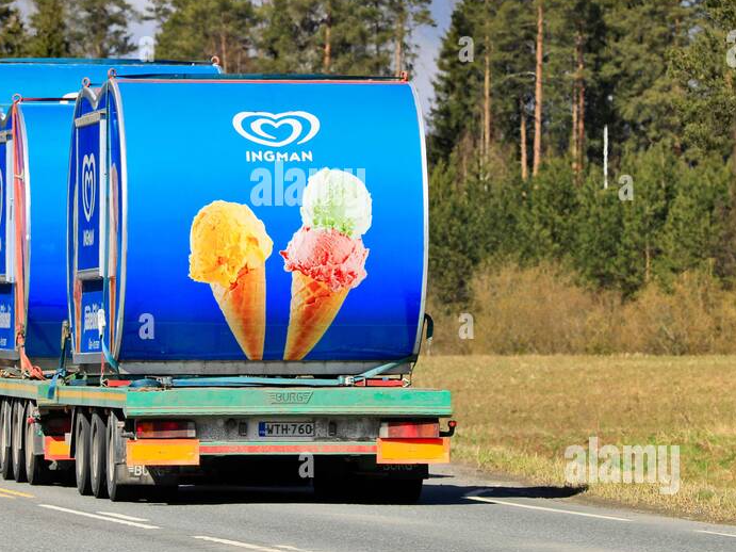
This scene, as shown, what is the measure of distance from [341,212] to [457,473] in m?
6.51

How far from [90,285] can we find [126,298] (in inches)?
45.1

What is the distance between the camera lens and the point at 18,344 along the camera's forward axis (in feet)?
69.3

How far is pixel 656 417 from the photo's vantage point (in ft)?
150

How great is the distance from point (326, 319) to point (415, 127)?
2.01m

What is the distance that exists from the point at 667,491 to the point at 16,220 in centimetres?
749

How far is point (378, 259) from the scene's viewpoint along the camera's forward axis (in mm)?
18575

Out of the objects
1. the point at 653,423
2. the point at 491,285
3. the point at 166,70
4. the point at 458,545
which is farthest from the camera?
the point at 491,285

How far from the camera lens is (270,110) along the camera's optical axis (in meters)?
18.3

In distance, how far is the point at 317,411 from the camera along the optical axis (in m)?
18.3

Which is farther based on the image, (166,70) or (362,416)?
(166,70)

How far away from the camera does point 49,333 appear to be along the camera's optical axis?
21.0 meters

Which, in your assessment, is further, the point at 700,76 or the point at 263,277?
the point at 700,76

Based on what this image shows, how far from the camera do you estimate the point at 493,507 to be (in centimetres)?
1894

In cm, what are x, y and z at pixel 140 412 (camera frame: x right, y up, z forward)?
(-208, -125, 1788)

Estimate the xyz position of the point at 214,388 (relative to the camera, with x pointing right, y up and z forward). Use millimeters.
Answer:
(-1428, -1046, 18222)

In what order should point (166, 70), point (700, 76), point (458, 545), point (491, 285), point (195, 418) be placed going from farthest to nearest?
point (491, 285) > point (700, 76) > point (166, 70) > point (195, 418) > point (458, 545)

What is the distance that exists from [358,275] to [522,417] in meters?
27.3

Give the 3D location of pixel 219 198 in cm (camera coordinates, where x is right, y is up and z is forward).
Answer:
(-137, 72, 1813)

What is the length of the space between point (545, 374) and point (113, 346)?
40.8 metres

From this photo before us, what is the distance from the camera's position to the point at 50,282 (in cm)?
2080

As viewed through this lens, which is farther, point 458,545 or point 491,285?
point 491,285

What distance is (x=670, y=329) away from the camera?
73495 mm
